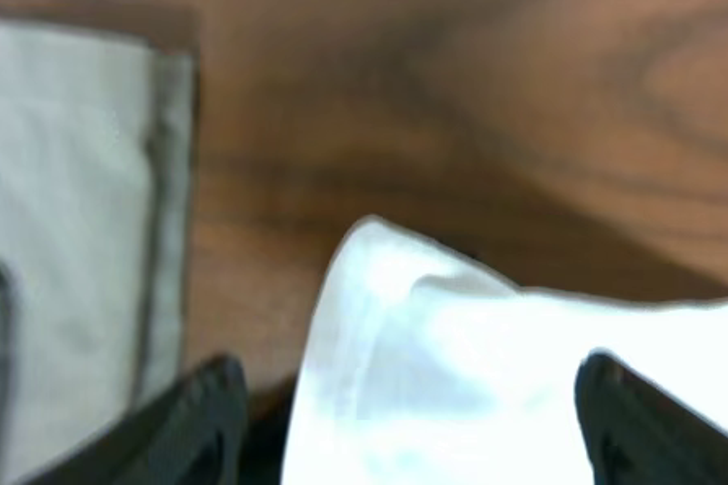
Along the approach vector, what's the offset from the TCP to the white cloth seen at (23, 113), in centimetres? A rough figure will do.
7cm or so.

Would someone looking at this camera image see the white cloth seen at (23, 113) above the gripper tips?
Yes.

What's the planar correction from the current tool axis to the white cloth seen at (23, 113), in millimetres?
It's 107mm left and 28mm up in the gripper's frame.

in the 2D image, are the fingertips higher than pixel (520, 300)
No.

